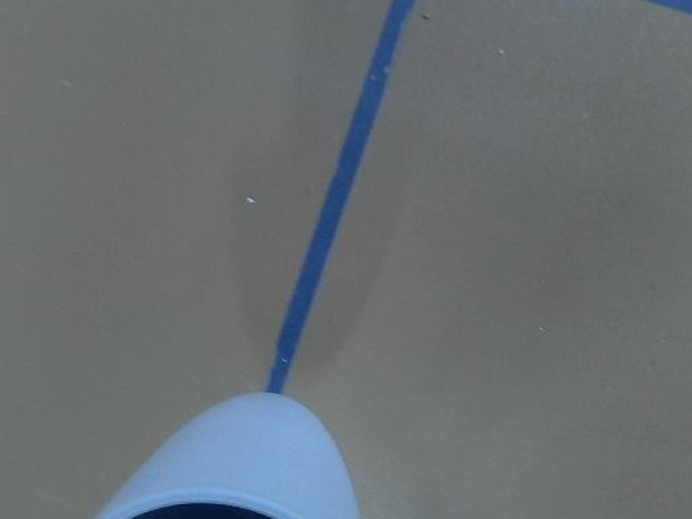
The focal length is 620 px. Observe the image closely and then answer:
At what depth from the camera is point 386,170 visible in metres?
0.287

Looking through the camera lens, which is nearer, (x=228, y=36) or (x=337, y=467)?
(x=337, y=467)

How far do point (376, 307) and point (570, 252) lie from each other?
0.091 metres

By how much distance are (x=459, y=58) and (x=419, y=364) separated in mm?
140

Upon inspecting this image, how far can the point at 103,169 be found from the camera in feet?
0.974

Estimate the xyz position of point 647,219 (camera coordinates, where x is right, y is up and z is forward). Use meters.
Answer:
(0.133, 0.018, 0.281)

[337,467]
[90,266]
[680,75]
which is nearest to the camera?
[337,467]

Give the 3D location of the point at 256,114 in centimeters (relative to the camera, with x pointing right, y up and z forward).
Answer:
(-4.2, 6.8, 29.0)

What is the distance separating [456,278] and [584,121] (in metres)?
0.088

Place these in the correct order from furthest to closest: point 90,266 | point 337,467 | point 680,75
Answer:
1. point 90,266
2. point 680,75
3. point 337,467

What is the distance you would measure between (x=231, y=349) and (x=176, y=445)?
140 millimetres

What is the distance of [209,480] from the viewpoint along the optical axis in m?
0.134

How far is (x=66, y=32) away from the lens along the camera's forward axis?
11.54 inches

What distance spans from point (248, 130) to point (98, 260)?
0.323 ft

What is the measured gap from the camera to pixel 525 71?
280 mm

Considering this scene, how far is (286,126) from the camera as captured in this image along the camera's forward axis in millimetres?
289

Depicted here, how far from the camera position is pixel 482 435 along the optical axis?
292 millimetres

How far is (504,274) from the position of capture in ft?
0.941

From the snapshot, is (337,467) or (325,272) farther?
(325,272)

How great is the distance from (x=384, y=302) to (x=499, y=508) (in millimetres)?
113

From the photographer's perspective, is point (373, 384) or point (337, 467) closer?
point (337, 467)

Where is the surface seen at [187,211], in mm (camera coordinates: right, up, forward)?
(-76, 23, 295)

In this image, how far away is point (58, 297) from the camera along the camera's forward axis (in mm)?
303
